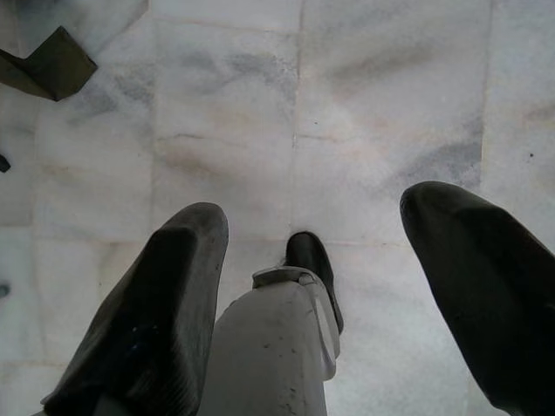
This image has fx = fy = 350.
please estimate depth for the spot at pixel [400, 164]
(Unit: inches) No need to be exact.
25 in.
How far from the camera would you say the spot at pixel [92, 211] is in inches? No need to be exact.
29 in.
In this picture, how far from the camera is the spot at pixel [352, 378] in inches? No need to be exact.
25 in.
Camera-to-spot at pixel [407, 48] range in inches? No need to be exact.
25 in.
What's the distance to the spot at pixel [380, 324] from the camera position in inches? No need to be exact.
25 in.
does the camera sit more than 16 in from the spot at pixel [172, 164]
Yes.
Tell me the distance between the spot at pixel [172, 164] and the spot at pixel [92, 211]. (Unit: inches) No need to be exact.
8 in.
